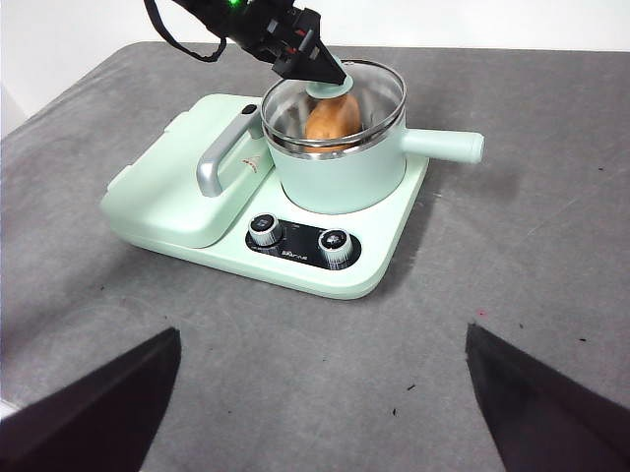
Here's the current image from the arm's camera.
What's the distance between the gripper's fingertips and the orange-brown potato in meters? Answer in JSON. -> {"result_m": 0.375}
